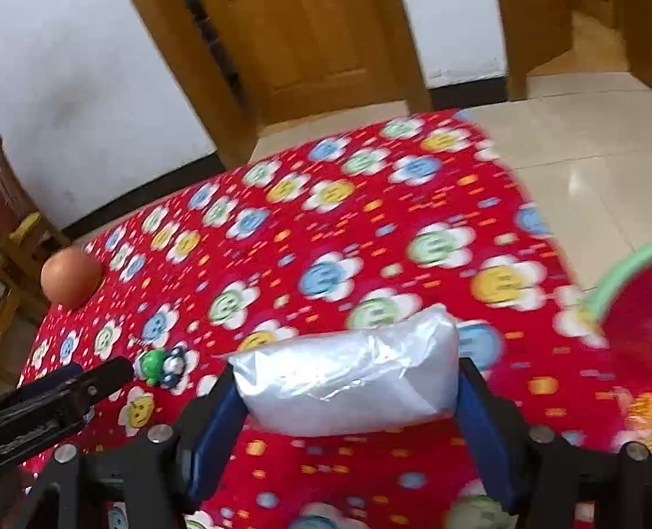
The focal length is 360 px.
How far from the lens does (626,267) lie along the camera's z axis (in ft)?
0.56

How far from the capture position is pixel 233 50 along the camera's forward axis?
59.72 inches

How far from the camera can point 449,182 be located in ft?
0.82

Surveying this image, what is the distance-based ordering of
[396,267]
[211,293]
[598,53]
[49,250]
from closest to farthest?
[396,267]
[211,293]
[598,53]
[49,250]

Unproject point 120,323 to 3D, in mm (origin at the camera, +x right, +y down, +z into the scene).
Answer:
(-189, 53, 284)

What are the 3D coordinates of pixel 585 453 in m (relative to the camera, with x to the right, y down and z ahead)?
(0.059, 0.044, 0.058)

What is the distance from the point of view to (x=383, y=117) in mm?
1465

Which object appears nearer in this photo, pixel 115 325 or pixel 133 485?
pixel 133 485

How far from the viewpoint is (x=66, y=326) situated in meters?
0.32

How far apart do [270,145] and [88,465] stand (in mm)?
1744

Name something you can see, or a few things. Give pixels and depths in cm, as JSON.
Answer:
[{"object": "silvery plastic packet", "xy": [348, 371], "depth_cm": 9.7}, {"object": "desk", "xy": [324, 241], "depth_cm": 25.4}]

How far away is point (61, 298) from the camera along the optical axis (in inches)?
12.54

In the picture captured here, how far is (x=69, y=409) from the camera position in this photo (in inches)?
4.78

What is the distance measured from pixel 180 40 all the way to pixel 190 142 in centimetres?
50.3

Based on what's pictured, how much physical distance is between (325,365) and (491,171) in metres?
0.21

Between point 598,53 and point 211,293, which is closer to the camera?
point 211,293

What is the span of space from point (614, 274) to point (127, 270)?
0.43 meters

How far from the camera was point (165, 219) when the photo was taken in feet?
1.23
